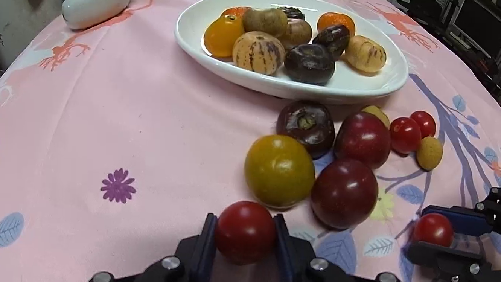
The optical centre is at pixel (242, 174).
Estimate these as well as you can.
> Give the pale lidded ceramic jar's coordinates in the camera frame, in cm, with axes x forward, y left, z up.
(25.9, 25.0, 26.9)
